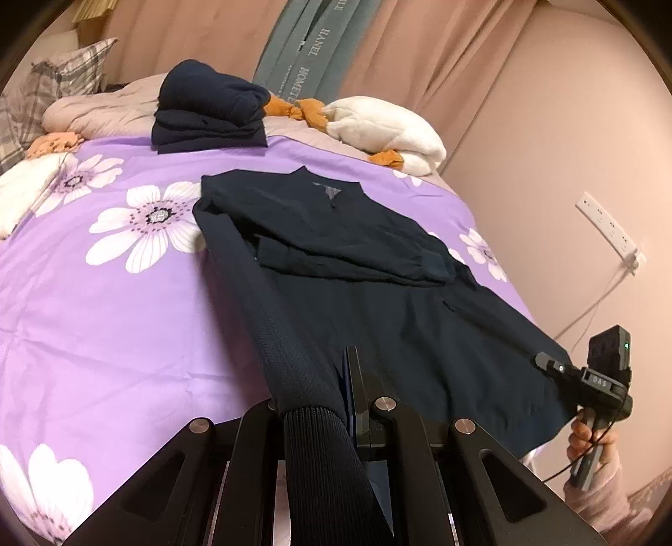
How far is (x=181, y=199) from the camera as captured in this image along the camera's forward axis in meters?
0.384

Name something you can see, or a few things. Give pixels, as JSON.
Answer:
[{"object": "purple flowered bed cover", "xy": [104, 315]}, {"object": "dark navy jacket", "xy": [336, 261]}, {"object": "wall socket strip", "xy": [605, 227]}]

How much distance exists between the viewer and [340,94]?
42.85 inches

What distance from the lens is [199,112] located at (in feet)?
1.554

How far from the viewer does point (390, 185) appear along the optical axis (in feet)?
2.477

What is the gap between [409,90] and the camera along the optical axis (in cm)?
107.8

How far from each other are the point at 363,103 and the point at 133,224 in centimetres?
79.9

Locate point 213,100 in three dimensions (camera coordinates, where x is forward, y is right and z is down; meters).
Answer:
(0.454, -0.294, -0.453)

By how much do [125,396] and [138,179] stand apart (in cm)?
41.6

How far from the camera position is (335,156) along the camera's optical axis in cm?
67.6

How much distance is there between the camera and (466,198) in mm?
1316

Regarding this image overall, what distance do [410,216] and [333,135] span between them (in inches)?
15.17

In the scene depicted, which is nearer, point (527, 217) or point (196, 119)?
point (196, 119)

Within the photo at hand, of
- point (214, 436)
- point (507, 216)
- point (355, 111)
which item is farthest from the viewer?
point (507, 216)

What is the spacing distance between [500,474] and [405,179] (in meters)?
0.855

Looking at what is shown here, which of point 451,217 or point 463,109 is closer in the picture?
point 451,217

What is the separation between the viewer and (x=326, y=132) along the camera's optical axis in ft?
2.473

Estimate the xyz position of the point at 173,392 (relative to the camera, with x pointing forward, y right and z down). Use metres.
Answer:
(0.195, -0.152, 0.098)
